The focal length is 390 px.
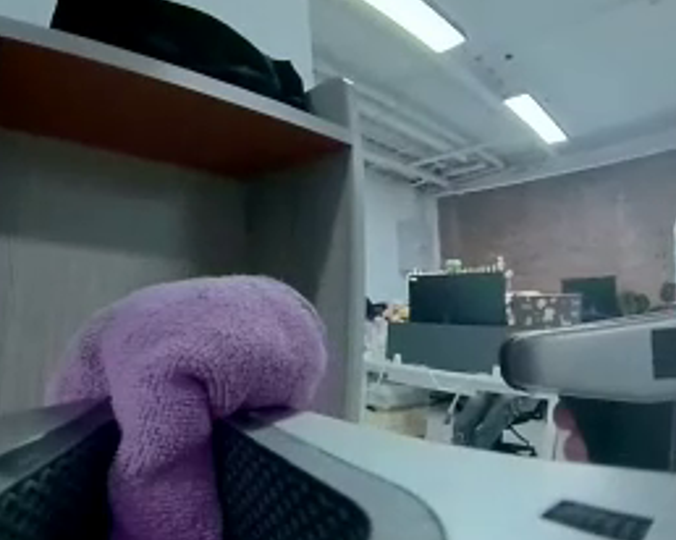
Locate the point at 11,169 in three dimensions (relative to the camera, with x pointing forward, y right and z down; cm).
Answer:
(21.3, -23.1, -6.9)

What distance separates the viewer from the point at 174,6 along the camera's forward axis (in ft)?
0.795

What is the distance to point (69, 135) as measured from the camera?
232 millimetres

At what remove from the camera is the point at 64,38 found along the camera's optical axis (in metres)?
0.135

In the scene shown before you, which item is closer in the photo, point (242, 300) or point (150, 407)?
point (150, 407)

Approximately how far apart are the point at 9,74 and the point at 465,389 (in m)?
2.429

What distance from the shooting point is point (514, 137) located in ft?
14.780

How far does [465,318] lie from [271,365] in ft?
7.959

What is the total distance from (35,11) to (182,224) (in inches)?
9.19

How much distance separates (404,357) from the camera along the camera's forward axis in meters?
2.594

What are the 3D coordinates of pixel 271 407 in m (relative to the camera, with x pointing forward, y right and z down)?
(0.103, -0.016, 0.036)

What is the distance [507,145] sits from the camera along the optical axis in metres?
4.716

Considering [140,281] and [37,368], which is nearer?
[37,368]

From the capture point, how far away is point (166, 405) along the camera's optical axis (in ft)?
0.260

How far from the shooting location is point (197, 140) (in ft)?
0.872

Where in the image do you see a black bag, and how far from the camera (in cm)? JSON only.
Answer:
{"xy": [166, 30], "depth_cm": 23.1}

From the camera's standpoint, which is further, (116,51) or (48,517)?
(116,51)

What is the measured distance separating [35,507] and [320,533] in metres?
0.052
